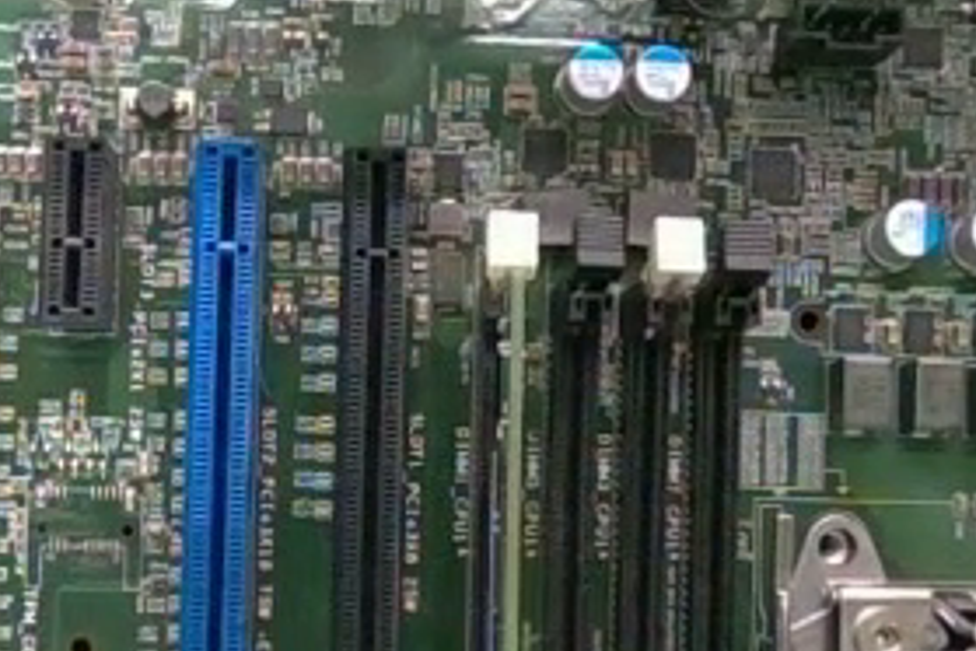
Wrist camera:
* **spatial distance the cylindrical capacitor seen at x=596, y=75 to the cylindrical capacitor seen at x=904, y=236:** 4.9cm
